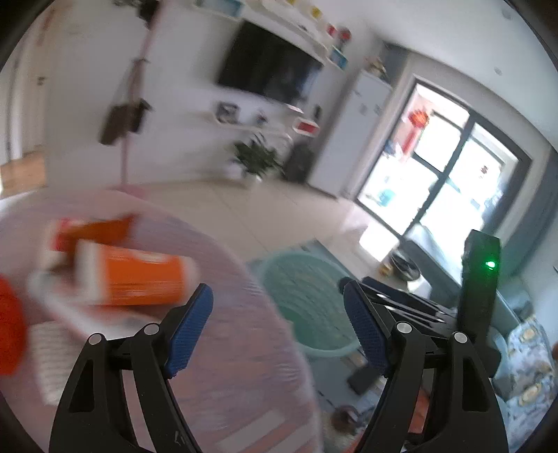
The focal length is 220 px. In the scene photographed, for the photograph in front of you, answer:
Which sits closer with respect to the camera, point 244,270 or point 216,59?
point 244,270

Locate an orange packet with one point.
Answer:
(93, 229)

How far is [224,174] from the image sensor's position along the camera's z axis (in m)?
2.034

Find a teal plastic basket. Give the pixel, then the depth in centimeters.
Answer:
(279, 275), 49.6 centimeters

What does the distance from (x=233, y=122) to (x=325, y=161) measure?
1.260 meters

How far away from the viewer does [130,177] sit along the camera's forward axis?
4.522ft

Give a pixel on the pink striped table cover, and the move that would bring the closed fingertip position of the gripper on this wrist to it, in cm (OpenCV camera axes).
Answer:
(227,348), offset (-5.2, 8.5, 6.1)

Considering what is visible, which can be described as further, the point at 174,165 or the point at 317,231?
the point at 317,231

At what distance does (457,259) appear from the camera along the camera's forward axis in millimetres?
1678

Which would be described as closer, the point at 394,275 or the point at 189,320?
the point at 189,320

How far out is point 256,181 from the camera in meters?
2.017

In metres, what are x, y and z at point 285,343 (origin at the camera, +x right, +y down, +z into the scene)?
(0.007, 0.127, 0.220)

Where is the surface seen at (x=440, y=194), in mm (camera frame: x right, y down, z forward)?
(2238, -505, 2304)

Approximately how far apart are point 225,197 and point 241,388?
5.724 feet

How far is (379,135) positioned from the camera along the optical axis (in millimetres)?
2425

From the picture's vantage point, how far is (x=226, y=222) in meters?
1.537

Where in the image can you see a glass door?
(435,174)

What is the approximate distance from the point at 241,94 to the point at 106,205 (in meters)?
1.716

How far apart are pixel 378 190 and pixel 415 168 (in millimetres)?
879

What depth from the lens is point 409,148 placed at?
129.01 inches

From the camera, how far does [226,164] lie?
1.962m
